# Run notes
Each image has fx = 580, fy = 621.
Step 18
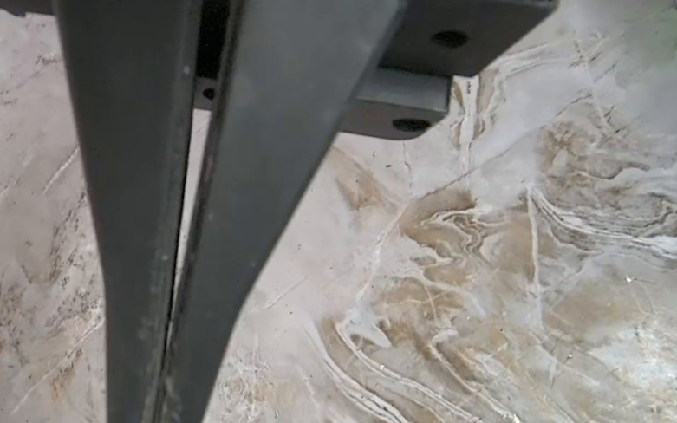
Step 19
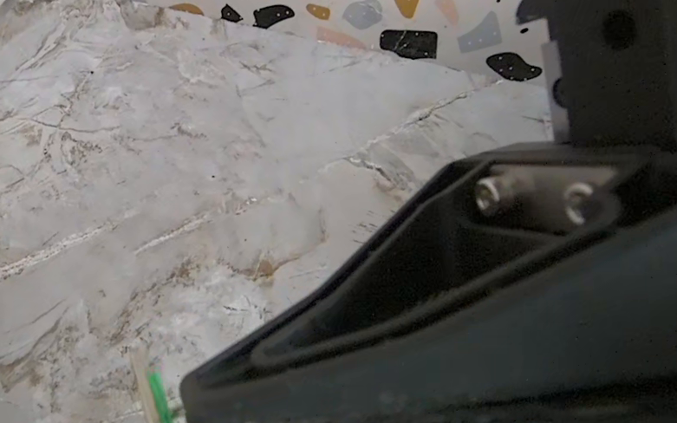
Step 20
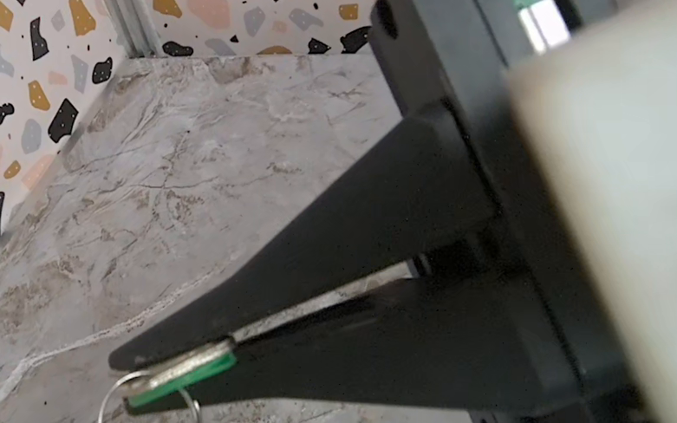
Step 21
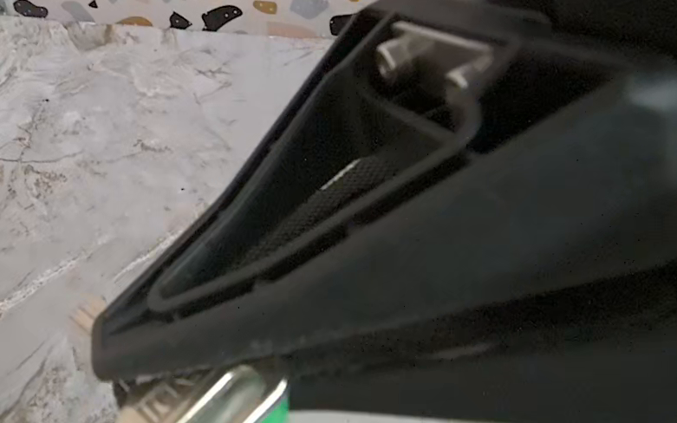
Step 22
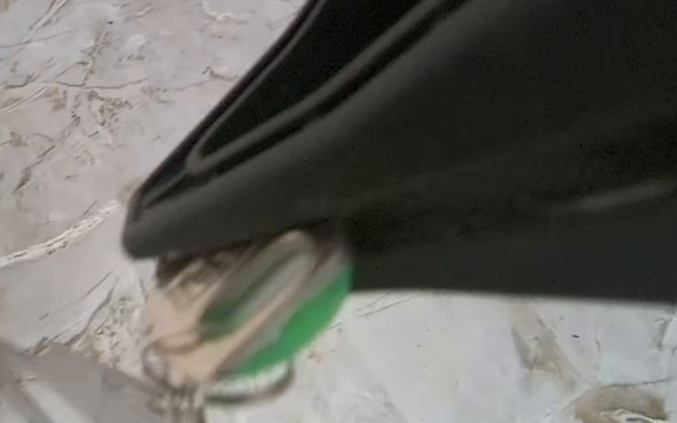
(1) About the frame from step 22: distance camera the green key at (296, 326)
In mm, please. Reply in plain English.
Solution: Around 60 mm.
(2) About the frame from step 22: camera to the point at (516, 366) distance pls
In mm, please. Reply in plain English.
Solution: Around 388 mm.
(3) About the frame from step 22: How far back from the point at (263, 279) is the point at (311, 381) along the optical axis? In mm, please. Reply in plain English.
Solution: It's 301 mm farther away.
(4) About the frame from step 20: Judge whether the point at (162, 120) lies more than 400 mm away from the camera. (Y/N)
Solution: Y
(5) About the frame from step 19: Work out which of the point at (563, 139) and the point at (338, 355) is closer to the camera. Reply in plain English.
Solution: It looks like the point at (338, 355) is nearer.
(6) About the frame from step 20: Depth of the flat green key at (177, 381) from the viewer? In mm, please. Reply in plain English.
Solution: The flat green key at (177, 381) sits about 110 mm away.
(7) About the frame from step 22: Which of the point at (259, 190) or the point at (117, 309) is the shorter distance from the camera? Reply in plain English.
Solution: The point at (259, 190) is the nearer one.
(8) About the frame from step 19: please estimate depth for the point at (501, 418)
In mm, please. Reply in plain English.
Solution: 88 mm or so.
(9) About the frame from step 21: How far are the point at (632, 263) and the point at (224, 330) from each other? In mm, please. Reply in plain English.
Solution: Roughly 48 mm.
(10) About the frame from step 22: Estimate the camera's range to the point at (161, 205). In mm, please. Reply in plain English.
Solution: Approximately 75 mm.
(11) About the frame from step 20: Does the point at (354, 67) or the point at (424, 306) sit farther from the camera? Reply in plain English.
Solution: That's the point at (354, 67).
